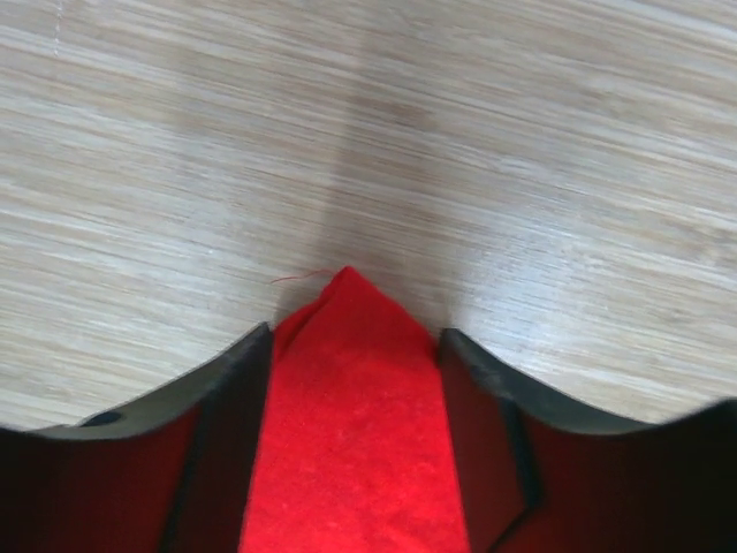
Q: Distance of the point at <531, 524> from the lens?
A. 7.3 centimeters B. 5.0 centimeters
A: A.
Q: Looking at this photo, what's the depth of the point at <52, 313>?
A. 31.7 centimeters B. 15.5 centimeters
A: B.
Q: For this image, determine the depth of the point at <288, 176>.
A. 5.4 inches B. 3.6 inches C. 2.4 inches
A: A.
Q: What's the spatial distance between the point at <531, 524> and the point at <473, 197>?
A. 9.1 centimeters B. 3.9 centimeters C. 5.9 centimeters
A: A.
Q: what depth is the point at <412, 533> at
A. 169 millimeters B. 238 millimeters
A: A.
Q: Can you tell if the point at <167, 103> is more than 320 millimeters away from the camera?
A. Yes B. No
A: B.
